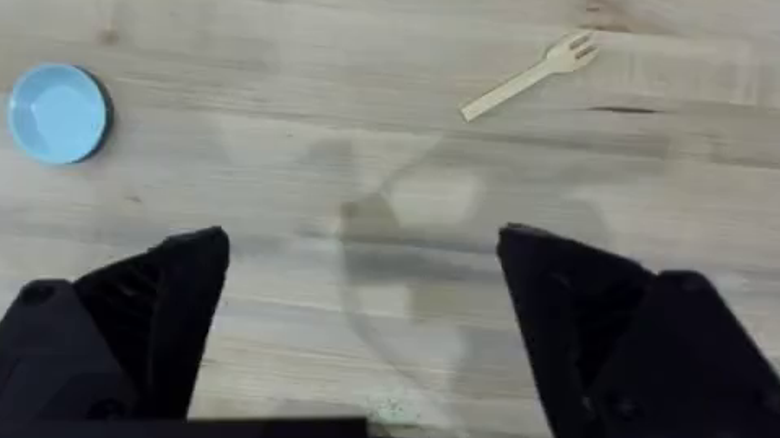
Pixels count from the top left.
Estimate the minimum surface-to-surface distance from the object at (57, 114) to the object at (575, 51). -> Roughly 27.7 cm
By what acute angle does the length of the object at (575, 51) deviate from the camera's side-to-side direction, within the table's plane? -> Roughly 26 degrees
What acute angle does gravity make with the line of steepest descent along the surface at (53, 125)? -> Roughly 88 degrees
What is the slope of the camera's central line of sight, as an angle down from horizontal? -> Roughly 85 degrees
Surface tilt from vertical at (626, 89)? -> Roughly 90 degrees
